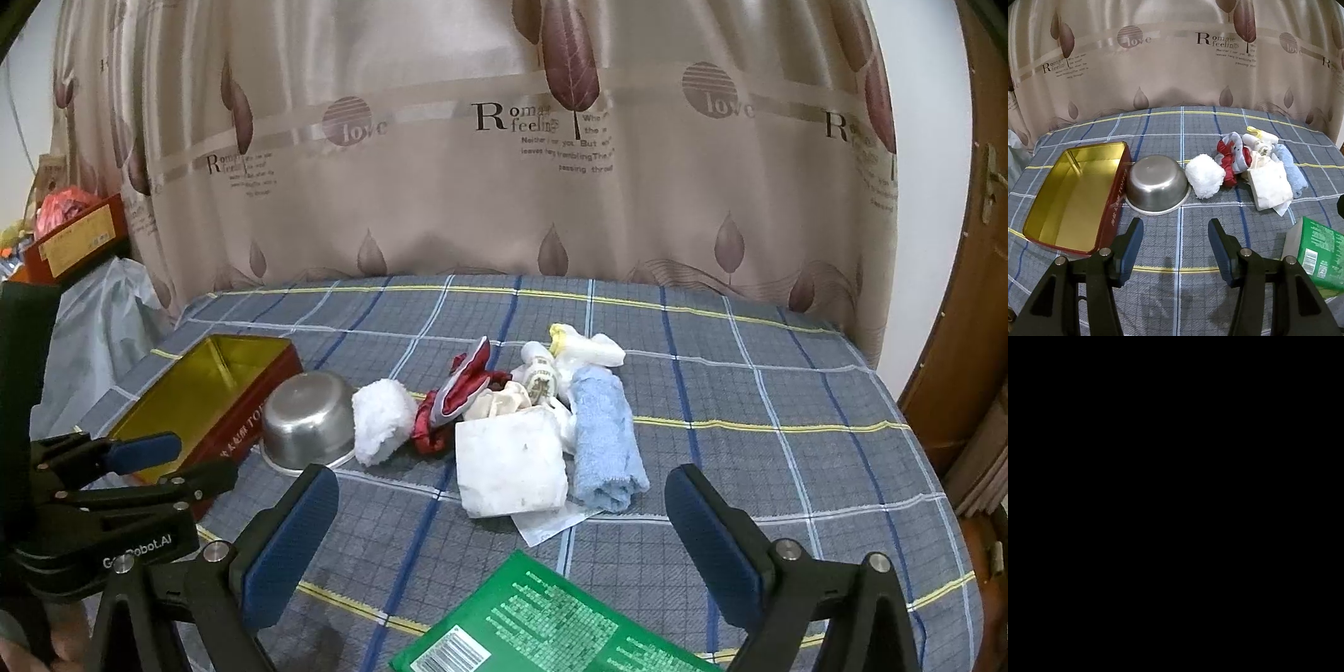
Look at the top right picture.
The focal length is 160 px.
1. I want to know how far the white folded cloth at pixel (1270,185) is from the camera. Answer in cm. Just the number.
22.9
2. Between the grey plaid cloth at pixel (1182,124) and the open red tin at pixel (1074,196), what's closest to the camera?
open red tin
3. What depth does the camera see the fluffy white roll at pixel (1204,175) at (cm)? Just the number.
25.0
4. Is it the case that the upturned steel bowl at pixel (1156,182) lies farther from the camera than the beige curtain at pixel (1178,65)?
no
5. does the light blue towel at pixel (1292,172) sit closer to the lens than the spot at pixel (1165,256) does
no
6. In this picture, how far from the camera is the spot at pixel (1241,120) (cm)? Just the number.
46.7
